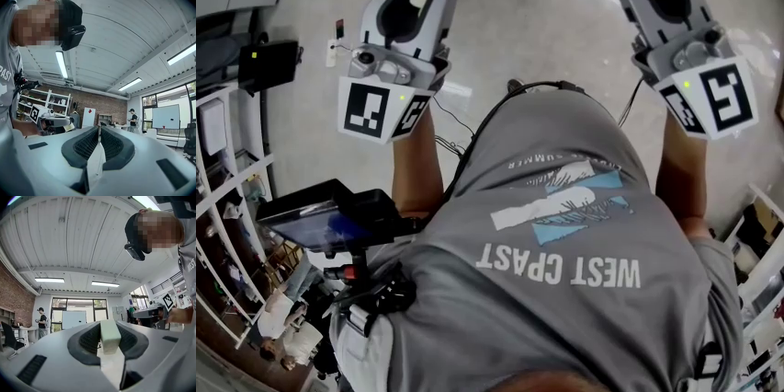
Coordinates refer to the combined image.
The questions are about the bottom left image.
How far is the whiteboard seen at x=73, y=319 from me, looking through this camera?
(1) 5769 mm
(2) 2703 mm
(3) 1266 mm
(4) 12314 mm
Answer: (2)
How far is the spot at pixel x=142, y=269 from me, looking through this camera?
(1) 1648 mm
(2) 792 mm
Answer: (1)
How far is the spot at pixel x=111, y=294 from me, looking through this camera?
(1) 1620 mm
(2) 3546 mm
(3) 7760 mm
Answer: (2)
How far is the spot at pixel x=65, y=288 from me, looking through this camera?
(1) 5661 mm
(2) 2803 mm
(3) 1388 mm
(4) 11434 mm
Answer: (2)
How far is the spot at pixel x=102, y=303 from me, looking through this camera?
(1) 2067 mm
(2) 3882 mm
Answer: (2)
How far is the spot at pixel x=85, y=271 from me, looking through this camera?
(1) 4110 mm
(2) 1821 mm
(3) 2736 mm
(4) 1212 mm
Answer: (2)
